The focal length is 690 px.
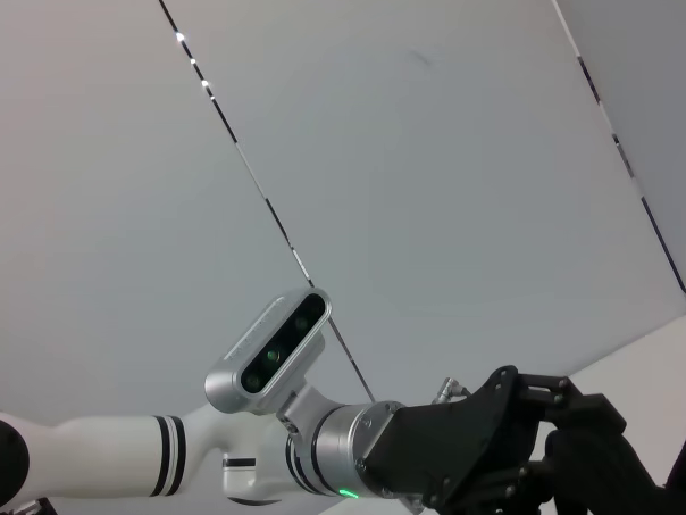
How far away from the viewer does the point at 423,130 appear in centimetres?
81.7

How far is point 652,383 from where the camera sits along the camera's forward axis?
0.730 m

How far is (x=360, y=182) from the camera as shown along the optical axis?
817 mm

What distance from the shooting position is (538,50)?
818 millimetres

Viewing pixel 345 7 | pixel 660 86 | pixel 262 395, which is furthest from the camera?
pixel 345 7

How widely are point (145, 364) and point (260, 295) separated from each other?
0.157 metres

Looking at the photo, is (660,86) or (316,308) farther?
(660,86)

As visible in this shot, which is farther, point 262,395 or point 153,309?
point 153,309

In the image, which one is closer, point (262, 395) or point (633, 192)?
point (262, 395)

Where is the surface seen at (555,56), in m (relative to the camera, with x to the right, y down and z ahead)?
(0.251, -0.237, 0.820)

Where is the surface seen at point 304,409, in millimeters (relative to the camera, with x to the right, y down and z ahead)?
(-24, 97, 437)

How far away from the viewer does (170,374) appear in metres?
0.817

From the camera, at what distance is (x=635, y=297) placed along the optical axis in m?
0.851

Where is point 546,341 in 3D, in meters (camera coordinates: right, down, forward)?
(0.252, 0.104, 0.851)

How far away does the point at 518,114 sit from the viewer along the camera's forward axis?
824mm

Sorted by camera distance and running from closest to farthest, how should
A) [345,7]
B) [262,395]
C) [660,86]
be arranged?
[262,395] → [660,86] → [345,7]

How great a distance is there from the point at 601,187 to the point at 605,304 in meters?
0.144

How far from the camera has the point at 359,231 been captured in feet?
2.699

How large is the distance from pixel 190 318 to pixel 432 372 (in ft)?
0.985

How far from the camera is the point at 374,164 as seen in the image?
81.7 centimetres

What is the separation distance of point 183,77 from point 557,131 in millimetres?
442

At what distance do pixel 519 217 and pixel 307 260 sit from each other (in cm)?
26.3

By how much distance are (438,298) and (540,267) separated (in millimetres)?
129
